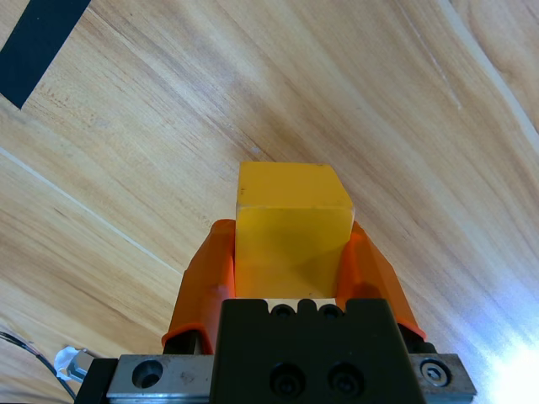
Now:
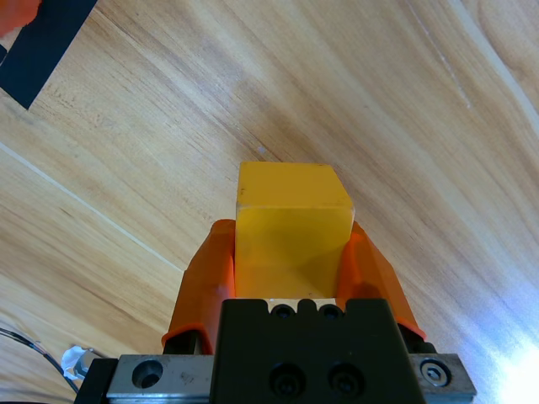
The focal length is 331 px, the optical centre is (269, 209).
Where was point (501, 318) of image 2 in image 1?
[492, 317]
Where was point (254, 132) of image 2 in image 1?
[248, 132]
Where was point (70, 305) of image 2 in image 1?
[63, 305]
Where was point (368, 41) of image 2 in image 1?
[360, 43]
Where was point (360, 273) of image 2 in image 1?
on the gripper
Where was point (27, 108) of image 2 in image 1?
[20, 108]
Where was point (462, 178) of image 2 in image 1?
[454, 178]
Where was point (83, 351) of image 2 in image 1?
[77, 351]
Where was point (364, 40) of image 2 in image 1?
[356, 42]
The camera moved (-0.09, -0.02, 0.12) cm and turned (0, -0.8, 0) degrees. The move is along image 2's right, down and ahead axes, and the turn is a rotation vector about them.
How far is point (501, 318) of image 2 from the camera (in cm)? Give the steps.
Same point in image 1: (492, 317)
Lens distortion: small
Without the rotation = (492, 317) rotated by (0, 0.8, 0) degrees = (499, 318)
Shift in x = 499 - 501 = -2 px, too small to triangulate
Estimated depth: about 24.8 cm
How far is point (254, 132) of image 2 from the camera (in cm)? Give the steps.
Same point in image 1: (248, 132)
Lens distortion: small
Without the rotation = (248, 132) rotated by (0, 0.8, 0) degrees = (253, 132)
Shift in x = 253 - 254 = -1 px, too small to triangulate
Estimated depth: about 18.2 cm
